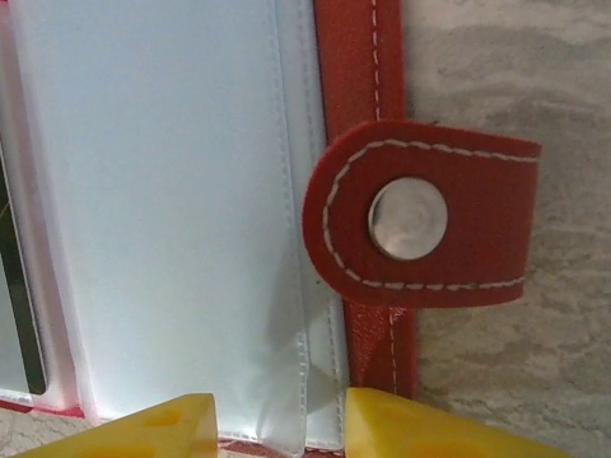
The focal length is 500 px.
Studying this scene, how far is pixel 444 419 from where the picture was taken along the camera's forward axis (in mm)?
78

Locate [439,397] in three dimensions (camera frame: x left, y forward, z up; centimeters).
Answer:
(-2.5, 9.4, -3.1)

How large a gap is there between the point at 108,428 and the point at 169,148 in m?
0.054

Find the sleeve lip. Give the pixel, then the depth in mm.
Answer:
[265,410], 105 mm

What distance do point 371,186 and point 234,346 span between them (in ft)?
0.171

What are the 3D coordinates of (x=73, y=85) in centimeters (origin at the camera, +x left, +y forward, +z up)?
(5.1, 10.5, 3.1)

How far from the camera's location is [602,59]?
73 millimetres

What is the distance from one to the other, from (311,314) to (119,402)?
0.058 m

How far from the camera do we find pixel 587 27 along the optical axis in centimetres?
7.3

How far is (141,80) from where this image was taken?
9.9 cm

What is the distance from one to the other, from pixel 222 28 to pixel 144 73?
0.063 feet

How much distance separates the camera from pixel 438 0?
0.259 feet

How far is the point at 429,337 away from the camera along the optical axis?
9.2 centimetres

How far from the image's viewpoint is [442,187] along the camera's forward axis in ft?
0.228

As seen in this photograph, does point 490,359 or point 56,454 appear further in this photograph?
point 490,359

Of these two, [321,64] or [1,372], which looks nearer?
[321,64]

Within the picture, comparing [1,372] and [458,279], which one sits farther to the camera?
[1,372]

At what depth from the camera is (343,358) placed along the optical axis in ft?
0.318
